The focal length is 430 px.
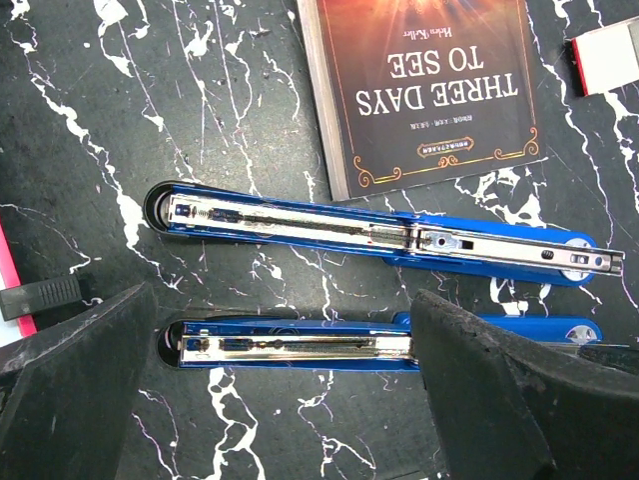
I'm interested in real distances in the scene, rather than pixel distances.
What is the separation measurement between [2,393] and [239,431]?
197 millimetres

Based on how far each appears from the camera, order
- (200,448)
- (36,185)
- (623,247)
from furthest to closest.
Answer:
(623,247) → (200,448) → (36,185)

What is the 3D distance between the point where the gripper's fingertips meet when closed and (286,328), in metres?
0.081

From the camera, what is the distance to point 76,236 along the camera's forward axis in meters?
0.215

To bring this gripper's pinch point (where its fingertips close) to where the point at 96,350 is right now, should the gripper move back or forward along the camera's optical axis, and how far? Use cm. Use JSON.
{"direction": "back", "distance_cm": 4.7}

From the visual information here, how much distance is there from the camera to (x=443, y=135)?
0.859 feet

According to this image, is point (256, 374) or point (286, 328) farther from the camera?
point (256, 374)

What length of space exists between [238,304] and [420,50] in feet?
0.589

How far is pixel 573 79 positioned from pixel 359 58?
0.160 metres

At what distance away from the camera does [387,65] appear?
0.809ft

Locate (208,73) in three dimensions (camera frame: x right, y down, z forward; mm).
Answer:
(-61, -90, 231)

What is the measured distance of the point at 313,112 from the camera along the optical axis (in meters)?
0.249

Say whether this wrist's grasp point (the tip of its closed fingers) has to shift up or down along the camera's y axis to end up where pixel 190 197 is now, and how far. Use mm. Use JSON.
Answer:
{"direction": "up", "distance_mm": 40}

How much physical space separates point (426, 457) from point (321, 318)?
0.117 m

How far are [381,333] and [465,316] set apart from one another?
13.0 centimetres

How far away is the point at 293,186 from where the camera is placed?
0.812 ft

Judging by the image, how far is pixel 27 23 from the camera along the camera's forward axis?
8.05 inches

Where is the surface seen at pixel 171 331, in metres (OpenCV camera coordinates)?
(-0.079, 0.048, 0.223)

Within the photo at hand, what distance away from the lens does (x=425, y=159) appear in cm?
25.8

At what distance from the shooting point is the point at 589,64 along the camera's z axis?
0.958ft

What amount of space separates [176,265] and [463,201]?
180 mm

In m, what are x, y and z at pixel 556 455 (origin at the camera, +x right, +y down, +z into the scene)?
(0.038, 0.035, 0.072)

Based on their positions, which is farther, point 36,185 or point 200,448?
point 200,448

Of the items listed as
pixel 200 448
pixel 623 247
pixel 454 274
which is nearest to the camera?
pixel 200 448

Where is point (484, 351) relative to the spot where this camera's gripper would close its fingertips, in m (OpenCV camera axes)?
(0.050, 0.005, -0.051)

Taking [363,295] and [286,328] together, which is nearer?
[286,328]

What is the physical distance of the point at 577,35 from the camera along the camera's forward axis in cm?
29.9
